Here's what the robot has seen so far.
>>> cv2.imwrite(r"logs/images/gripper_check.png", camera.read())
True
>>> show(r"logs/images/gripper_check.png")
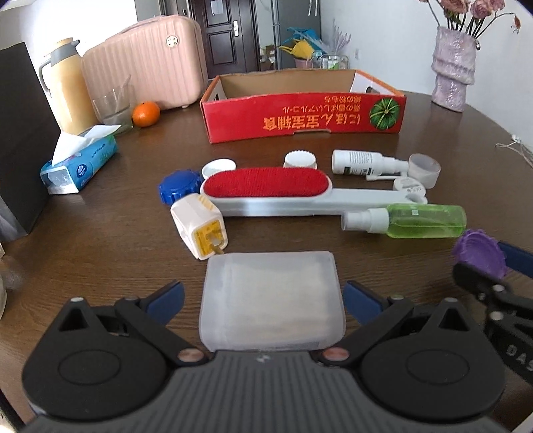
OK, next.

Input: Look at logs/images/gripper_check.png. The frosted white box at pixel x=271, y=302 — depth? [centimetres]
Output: The distance between the lens and the frosted white box at pixel x=271, y=302 is 14.2 centimeters.
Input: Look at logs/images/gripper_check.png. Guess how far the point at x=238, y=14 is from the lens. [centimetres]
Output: The distance from the camera to the point at x=238, y=14 comes out to 339.3 centimeters.
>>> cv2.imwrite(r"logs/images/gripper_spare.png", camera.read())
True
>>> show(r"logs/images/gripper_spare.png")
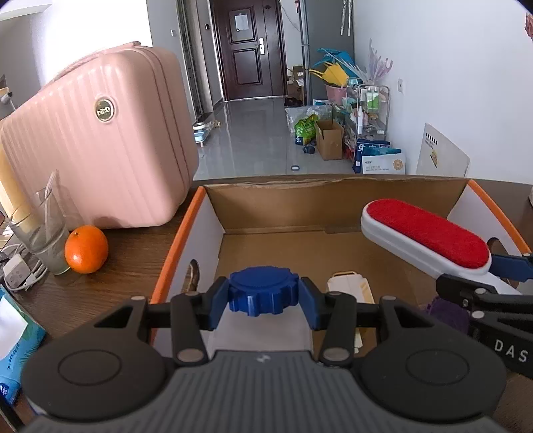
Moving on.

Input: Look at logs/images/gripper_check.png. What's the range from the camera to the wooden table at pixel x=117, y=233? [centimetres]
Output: In camera coordinates, the wooden table at pixel x=117, y=233 has a depth of 25.5 centimeters.
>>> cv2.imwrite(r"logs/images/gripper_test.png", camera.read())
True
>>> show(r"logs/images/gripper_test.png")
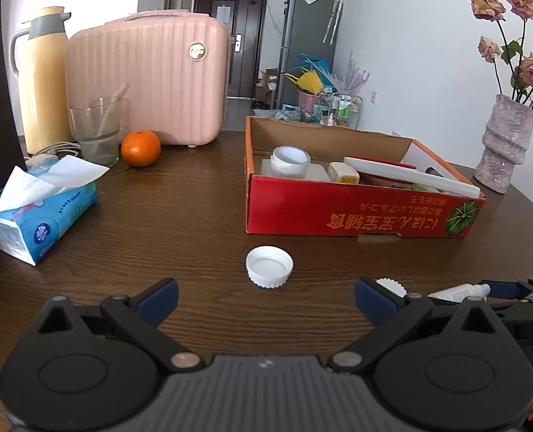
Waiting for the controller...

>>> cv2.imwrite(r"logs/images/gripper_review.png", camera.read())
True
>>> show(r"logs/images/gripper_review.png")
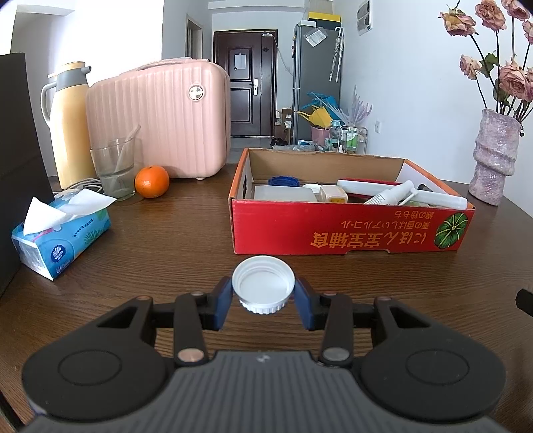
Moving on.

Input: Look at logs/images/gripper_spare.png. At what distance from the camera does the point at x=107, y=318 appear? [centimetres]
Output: The distance between the lens and the point at x=107, y=318 is 7.3 centimeters.
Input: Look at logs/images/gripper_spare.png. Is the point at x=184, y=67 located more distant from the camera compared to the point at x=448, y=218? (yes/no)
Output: Yes.
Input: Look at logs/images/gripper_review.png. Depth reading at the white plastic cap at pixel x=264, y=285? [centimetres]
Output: The white plastic cap at pixel x=264, y=285 lies at roughly 13.9 centimeters from the camera.
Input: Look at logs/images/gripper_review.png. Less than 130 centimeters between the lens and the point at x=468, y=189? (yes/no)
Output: Yes.
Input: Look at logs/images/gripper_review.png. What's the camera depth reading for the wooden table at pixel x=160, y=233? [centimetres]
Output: The camera sees the wooden table at pixel x=160, y=233 at a depth of 32.8 centimeters.
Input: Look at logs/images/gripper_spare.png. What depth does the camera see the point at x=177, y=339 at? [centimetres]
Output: From the lens, the point at x=177, y=339 is about 6.6 centimeters away.
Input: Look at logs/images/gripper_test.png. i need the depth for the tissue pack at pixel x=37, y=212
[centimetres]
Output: The tissue pack at pixel x=37, y=212 is at a depth of 21.2 centimeters.
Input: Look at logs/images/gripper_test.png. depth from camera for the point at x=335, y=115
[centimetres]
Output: Measured from the camera, the point at x=335, y=115 is 194.9 centimeters away.
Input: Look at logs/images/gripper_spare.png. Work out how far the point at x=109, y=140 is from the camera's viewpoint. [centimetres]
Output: The point at x=109, y=140 has a depth from the camera of 23.0 centimeters.
